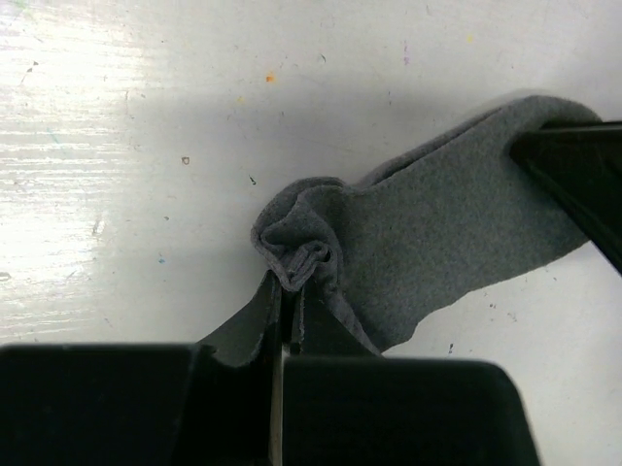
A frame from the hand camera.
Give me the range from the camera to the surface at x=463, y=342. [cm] 21.5
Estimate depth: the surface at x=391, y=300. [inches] 7.1
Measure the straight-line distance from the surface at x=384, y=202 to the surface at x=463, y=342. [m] 0.105
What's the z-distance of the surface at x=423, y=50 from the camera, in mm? 157
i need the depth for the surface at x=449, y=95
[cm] 16.7
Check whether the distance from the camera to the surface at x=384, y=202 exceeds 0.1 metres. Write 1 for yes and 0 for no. 1
